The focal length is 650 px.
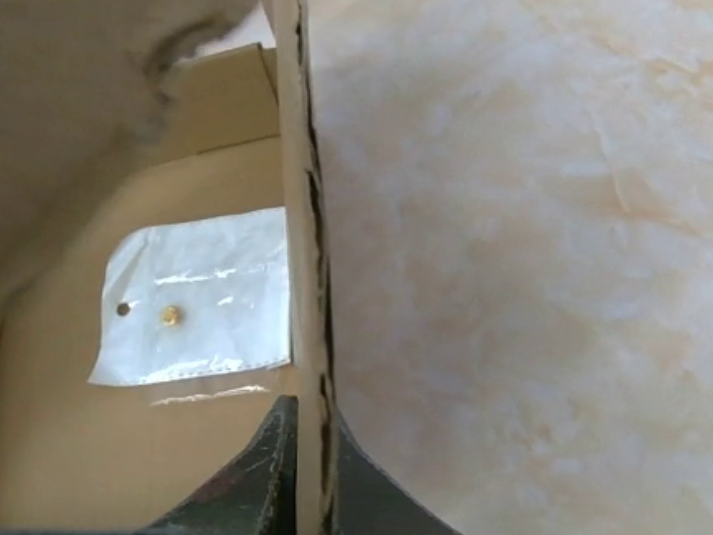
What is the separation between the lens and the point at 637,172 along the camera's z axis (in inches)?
13.97

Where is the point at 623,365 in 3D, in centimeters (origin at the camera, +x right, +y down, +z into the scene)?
(12.6, 4.7, 30.9)

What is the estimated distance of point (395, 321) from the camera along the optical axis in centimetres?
33.8

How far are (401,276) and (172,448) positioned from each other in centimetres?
14.8

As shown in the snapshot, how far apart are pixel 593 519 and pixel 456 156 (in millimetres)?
205

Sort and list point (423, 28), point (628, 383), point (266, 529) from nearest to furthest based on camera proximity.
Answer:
point (266, 529) → point (628, 383) → point (423, 28)

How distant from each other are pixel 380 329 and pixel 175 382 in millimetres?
110

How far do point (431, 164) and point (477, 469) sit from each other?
173 mm

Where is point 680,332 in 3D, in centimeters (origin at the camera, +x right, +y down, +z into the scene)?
(15.4, 3.1, 31.2)

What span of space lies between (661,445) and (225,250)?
23.5 centimetres

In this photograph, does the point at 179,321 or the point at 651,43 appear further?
the point at 651,43

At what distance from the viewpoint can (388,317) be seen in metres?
0.34

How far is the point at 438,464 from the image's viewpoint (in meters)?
0.30

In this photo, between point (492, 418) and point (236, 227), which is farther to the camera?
point (236, 227)

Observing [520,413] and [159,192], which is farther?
[159,192]

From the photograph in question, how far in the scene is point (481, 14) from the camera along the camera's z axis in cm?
42.4

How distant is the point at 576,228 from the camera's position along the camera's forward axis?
0.35 metres

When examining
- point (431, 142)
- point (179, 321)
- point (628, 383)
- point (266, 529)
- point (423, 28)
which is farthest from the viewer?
point (423, 28)

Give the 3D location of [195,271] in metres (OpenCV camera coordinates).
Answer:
(-0.088, 0.003, 0.349)

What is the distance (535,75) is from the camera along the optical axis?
1.298ft

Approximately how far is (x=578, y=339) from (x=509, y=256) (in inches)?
2.20

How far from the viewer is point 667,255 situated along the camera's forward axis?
331 millimetres

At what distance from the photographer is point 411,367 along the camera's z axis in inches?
12.80
